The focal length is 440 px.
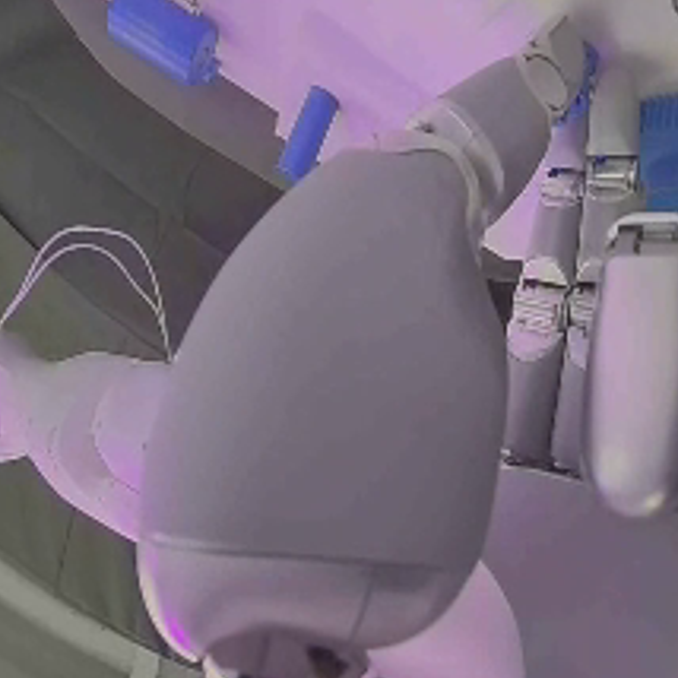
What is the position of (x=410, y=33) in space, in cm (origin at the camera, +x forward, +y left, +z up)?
(12.7, -2.1, 8.1)

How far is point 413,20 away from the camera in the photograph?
0.12 meters

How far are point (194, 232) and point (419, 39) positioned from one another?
1.23 meters

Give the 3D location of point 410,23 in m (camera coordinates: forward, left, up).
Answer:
(0.123, -0.020, 0.082)

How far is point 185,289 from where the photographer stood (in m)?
1.26

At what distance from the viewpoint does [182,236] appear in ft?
4.09

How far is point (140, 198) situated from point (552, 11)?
1.31 metres

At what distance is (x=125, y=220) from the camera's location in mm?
1195

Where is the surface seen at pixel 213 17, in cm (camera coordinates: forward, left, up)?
(22.1, 8.1, 14.1)

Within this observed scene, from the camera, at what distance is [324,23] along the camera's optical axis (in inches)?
6.15

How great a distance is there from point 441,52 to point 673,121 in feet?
0.26

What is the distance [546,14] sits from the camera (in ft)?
0.28

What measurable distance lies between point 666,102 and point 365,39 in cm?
11.2

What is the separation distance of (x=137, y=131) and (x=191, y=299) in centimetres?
42.4

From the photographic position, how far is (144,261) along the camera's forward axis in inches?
46.39

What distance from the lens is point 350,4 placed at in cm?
13.5

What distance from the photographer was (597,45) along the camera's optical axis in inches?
3.16
